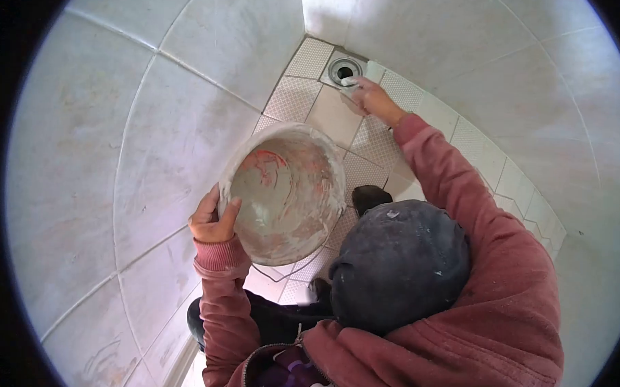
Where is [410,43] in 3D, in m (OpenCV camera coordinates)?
(0.190, -0.298, 0.302)

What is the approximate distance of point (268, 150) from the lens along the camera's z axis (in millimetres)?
472

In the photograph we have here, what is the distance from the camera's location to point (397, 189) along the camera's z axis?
1.668 ft

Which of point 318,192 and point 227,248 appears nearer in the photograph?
point 227,248

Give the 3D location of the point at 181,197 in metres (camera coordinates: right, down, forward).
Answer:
(-0.213, 0.007, 0.302)

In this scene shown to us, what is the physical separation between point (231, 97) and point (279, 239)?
0.289 metres

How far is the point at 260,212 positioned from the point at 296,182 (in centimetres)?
11.3

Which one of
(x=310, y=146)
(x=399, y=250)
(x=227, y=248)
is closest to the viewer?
(x=399, y=250)

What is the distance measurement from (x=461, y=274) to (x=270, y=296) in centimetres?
57.6

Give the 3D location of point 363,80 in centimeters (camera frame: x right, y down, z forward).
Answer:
(10.3, -22.7, 36.9)

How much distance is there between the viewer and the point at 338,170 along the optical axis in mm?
400

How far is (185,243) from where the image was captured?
37.2cm

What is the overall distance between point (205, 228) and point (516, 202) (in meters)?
0.910

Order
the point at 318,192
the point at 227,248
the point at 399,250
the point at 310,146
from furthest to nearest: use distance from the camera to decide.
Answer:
the point at 318,192
the point at 310,146
the point at 227,248
the point at 399,250

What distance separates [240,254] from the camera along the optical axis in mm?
285

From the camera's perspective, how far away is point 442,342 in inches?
3.25

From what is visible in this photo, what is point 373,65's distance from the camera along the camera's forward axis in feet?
1.497

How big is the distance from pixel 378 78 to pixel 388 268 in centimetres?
49.7

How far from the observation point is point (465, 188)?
0.228 metres

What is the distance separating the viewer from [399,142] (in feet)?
1.120

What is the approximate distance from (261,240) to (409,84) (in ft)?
1.724

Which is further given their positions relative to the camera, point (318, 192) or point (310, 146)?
point (318, 192)
